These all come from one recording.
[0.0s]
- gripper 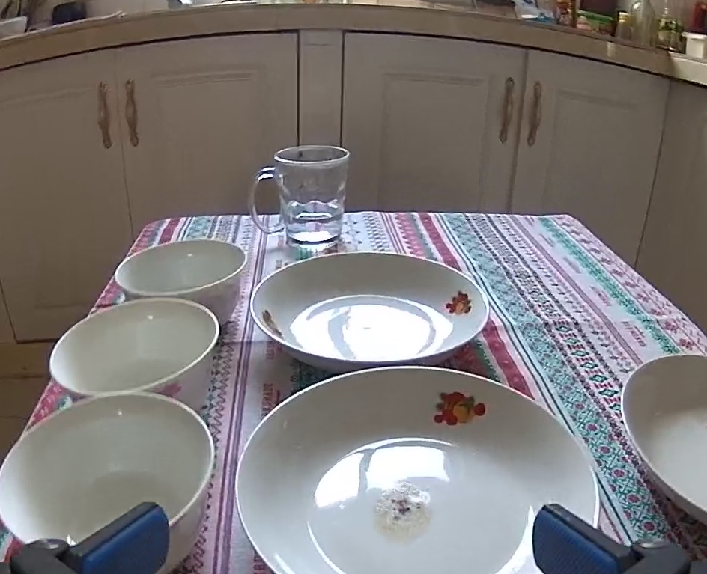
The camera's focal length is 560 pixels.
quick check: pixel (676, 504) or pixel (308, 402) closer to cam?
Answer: Pixel (676, 504).
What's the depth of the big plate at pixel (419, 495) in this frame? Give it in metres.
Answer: About 0.287 m.
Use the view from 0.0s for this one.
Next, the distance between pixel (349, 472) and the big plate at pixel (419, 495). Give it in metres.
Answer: About 0.041 m.
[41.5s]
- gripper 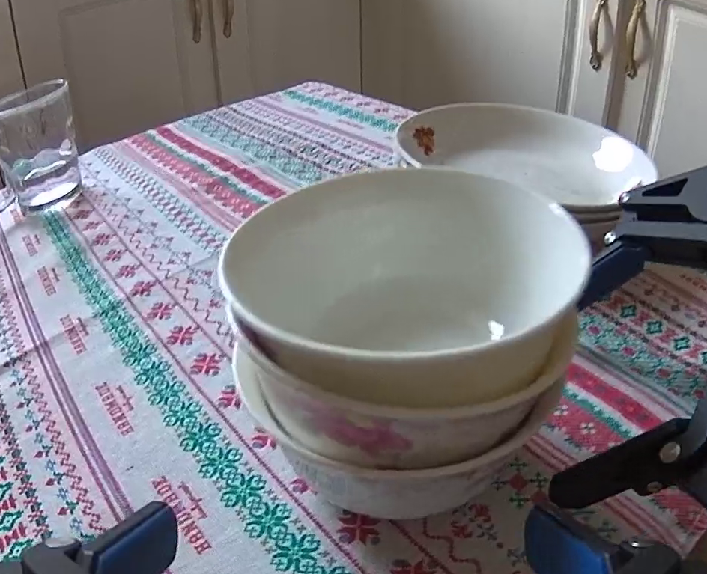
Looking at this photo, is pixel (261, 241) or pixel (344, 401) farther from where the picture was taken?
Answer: Pixel (261, 241).
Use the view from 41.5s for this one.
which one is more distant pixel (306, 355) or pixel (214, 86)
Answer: Pixel (214, 86).
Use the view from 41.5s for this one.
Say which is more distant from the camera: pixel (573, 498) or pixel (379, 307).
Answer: Pixel (379, 307).
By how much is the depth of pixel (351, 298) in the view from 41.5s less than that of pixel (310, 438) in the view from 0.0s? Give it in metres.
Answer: 0.098 m.
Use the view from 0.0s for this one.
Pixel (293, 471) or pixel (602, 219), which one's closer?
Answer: Pixel (293, 471).
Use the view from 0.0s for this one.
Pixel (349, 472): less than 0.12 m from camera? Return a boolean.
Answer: False
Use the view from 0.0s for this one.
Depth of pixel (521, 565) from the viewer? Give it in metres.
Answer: About 0.239 m.
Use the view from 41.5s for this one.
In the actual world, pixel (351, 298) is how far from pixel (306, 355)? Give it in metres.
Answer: About 0.082 m.
